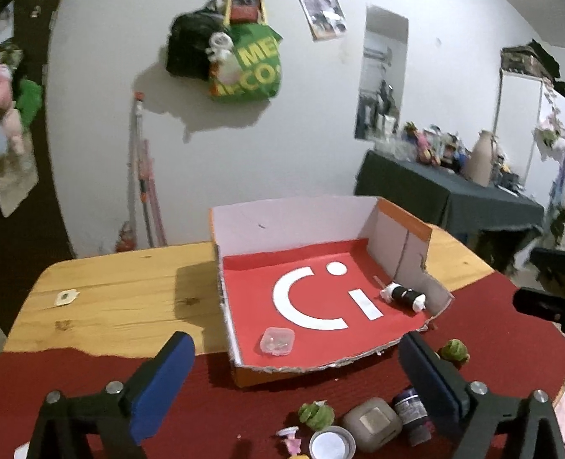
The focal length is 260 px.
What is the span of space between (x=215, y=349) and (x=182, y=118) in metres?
1.180

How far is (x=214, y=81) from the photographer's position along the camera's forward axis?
0.950m

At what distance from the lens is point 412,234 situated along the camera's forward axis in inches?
13.64

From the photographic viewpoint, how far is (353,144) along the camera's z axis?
1388 mm

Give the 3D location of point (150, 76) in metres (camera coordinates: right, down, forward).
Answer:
(-0.648, -0.768, 0.977)

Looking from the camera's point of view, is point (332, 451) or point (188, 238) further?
point (188, 238)

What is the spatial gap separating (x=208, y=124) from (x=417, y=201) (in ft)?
3.424

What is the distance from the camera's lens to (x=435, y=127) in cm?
135.2

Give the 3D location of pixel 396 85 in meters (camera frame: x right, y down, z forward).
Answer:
(0.659, -0.894, 1.268)

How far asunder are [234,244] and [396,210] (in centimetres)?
25.7

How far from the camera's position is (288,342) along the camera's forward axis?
0.256 meters

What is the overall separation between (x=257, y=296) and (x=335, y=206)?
18.7 cm

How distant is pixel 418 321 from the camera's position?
0.957 feet

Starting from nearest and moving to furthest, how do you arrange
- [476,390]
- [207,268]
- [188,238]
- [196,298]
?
[476,390], [196,298], [207,268], [188,238]

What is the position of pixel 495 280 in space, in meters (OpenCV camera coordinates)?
(0.445, 0.090, 0.393)

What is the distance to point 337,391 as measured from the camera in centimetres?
22.1

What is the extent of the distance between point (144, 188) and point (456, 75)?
2029 millimetres

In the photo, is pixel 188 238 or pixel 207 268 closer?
pixel 207 268

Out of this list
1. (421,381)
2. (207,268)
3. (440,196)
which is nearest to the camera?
(421,381)

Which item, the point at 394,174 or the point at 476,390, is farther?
the point at 394,174

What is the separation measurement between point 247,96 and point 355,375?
113.4 centimetres

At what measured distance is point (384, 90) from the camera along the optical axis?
4.185 feet

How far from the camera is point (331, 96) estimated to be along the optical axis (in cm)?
122.6
